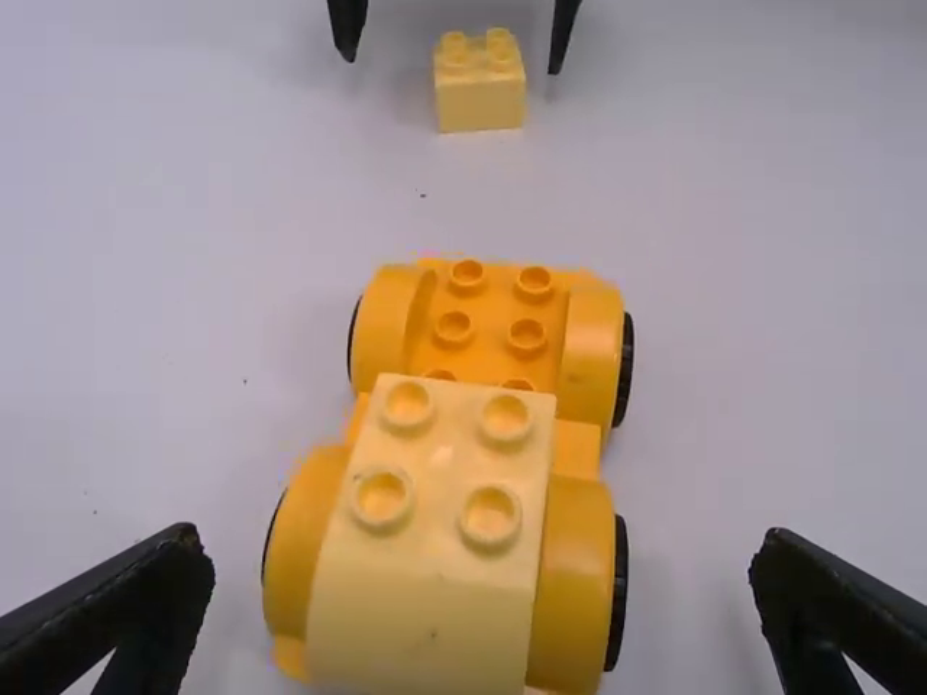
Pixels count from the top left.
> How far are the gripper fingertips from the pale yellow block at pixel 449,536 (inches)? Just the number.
0.6
